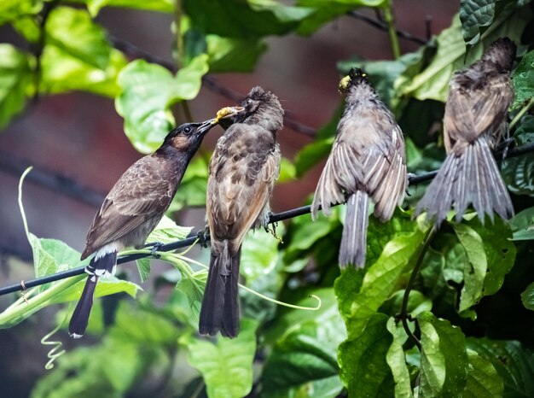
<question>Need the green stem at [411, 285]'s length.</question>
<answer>8.9 centimeters.</answer>
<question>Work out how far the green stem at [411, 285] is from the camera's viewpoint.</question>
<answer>92.1 centimeters.</answer>
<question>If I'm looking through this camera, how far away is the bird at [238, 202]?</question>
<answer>83.8 centimeters.</answer>
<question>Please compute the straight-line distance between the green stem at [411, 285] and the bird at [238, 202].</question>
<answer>17.4 centimeters.</answer>
